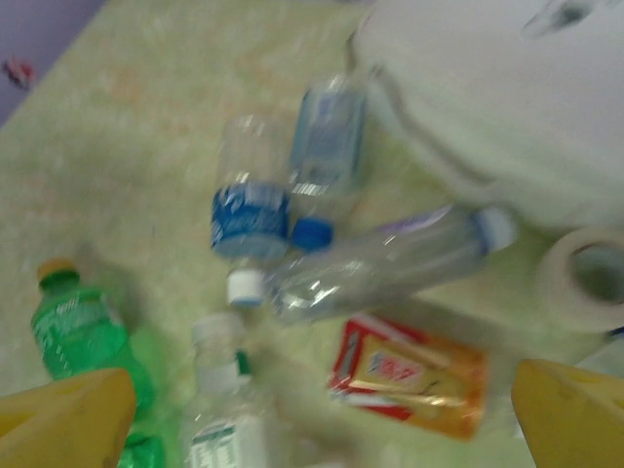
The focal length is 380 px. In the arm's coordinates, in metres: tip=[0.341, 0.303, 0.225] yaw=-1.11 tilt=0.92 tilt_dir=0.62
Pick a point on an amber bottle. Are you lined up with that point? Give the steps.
Amber bottle: at (409, 375)
Where the gripper would land, going straight down: (375, 407)
Offset right in the image ≈ 0.023 m
Offset up in the image ≈ 0.017 m
Image right, in the arm's axes = (cos(yaw), sin(yaw)) = (cos(-1.11), sin(-1.11)) = (0.445, -0.896)
Image up, in the arm's axes = (-sin(yaw), cos(yaw)) = (0.896, 0.445)
Move = offset right · image right + offset up · image up = 0.023 · (0.445, -0.896) + 0.017 · (0.896, 0.445) = (0.025, -0.013) m
Goal = tip + move = (0.341, 0.303) + (0.025, -0.013) = (0.366, 0.290) m
Distance to move = √(0.025² + (-0.013)²) = 0.028 m
Lined up (within 0.02 m)? 0.028 ≥ 0.02, so no
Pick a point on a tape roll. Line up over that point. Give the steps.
Tape roll: at (585, 278)
Where the gripper would land, going straight down: (375, 407)
Offset right in the image ≈ 0.158 m
Offset up in the image ≈ 0.082 m
Image right, in the arm's axes = (cos(yaw), sin(yaw)) = (cos(-1.11), sin(-1.11)) = (0.445, -0.896)
Image up, in the arm's axes = (-sin(yaw), cos(yaw)) = (0.896, 0.445)
Move = offset right · image right + offset up · image up = 0.158 · (0.445, -0.896) + 0.082 · (0.896, 0.445) = (0.144, -0.105) m
Goal = tip + move = (0.341, 0.303) + (0.144, -0.105) = (0.485, 0.198) m
Distance to move = √(0.144² + (-0.105)²) = 0.178 m
Lined up before moving (within 0.02 m)? 0.178 ≥ 0.02, so no
